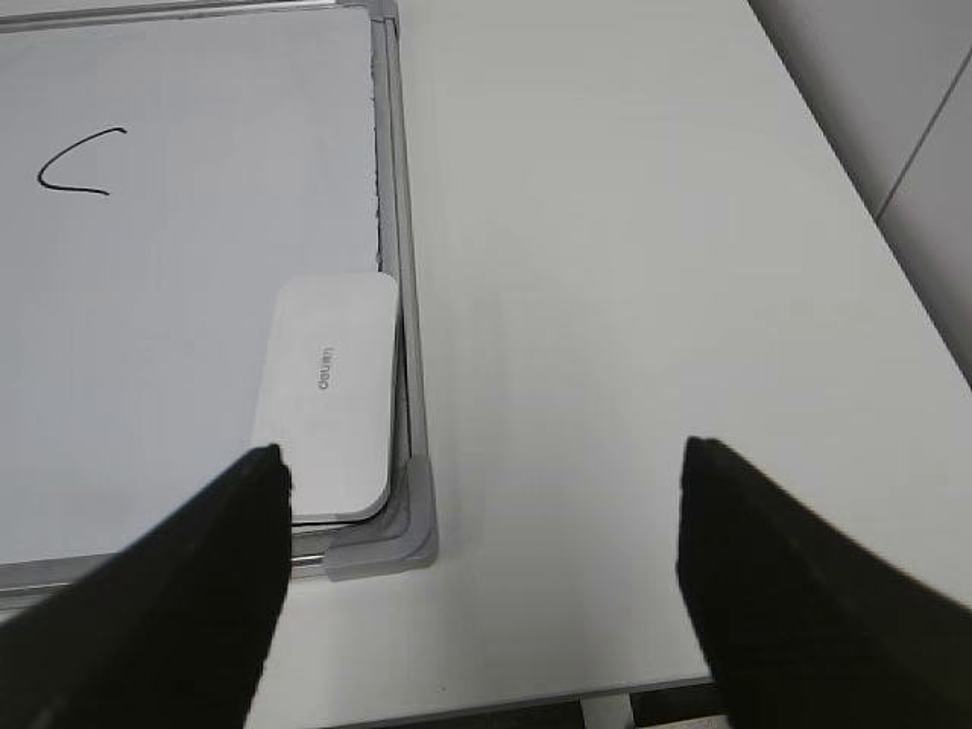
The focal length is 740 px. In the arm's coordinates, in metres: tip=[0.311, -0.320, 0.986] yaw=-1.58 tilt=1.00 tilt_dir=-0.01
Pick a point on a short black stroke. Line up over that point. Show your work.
Short black stroke: pixel (63, 189)
Where the gripper would land: (477, 684)
Offset right in the image ≈ -0.252 m
Offset up in the image ≈ 0.287 m
Image right, in the arm's axes = (cos(yaw), sin(yaw)) = (cos(-1.58), sin(-1.58)) = (-0.009, -1.000)
Image up, in the arm's axes = (-sin(yaw), cos(yaw)) = (1.000, -0.009)
Move = offset right × image right + offset up × image up = -0.252 × (-0.009, -1.000) + 0.287 × (1.000, -0.009) = (0.289, 0.249) m
New position = tip + move = (0.311, -0.320) + (0.289, 0.249) = (0.600, -0.071) m
Distance to move = √(0.289² + 0.249²) = 0.381 m
Lined up already (within 0.02 m)? 0.381 ≥ 0.02, so no
